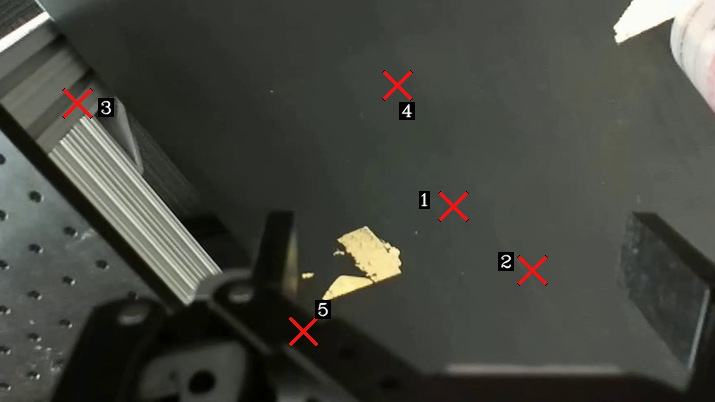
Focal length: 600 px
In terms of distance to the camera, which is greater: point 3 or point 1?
point 1
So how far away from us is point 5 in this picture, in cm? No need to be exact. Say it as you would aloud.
ten centimetres
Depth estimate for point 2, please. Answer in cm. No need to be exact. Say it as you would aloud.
forty-six centimetres
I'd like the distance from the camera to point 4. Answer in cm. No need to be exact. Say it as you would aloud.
thirty-six centimetres
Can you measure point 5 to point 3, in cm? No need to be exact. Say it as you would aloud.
twenty-nine centimetres
